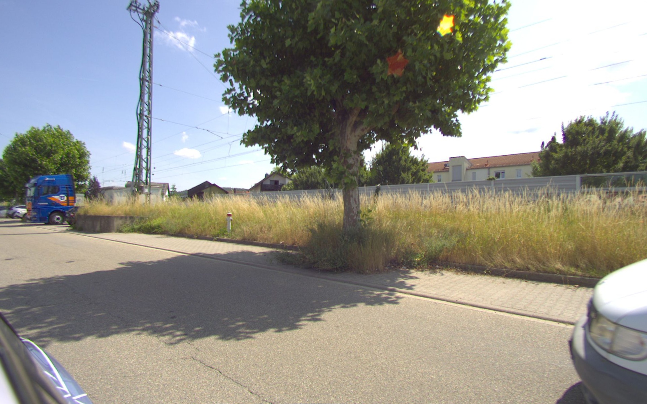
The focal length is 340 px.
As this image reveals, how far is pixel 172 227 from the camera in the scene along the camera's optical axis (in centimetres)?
1572

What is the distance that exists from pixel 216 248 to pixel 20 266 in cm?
547

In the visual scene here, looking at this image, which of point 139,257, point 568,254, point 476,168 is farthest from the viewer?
point 476,168

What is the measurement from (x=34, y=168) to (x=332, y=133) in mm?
33343

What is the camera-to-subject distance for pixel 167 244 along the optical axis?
1396 centimetres

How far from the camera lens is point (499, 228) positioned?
8.33 metres

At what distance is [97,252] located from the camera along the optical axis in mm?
11722

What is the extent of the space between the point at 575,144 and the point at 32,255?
102 feet

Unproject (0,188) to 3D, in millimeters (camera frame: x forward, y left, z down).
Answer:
(41437, 39172, -1478)

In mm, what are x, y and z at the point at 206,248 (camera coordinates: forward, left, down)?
(12420, 4153, 1714)

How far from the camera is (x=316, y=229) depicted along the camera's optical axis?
35.7 feet

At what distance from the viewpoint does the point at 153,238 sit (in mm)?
16723

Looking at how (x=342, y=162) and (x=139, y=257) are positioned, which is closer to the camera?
(x=342, y=162)

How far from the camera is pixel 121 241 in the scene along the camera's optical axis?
15.5m

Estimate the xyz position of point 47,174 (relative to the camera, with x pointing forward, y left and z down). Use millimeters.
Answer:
(29958, 24188, -2282)

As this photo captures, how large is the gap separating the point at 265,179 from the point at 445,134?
73118 mm

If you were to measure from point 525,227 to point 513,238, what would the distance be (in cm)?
36

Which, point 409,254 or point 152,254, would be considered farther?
point 152,254

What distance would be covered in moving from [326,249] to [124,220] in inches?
590

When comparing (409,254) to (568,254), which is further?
(409,254)

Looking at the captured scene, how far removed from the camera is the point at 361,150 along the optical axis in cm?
928

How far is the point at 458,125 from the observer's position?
8.09 metres

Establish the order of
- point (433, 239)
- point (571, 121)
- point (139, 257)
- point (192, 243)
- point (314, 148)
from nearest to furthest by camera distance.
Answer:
point (433, 239) → point (314, 148) → point (139, 257) → point (192, 243) → point (571, 121)
